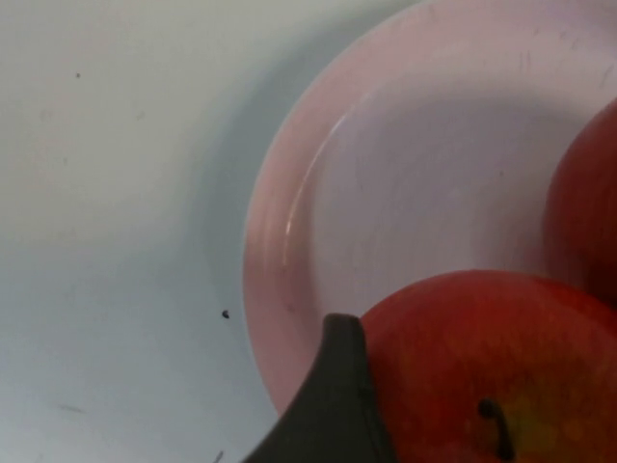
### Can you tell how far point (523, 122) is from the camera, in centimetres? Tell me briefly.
The distance between the lens and point (523, 122) is 19.5cm.

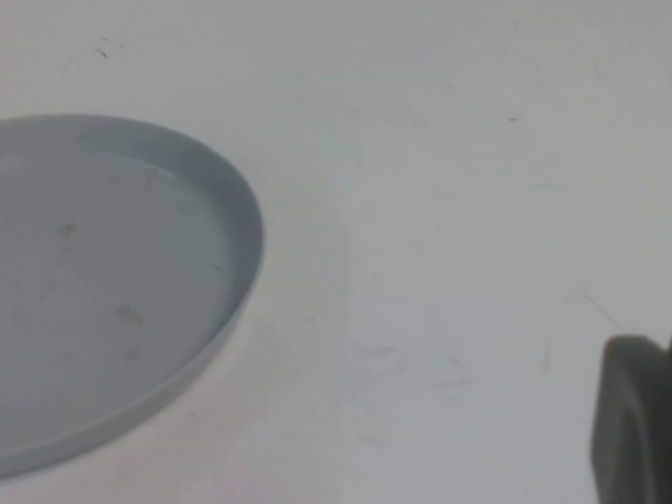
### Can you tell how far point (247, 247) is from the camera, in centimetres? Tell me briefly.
The distance between the lens and point (247, 247) is 35.1cm.

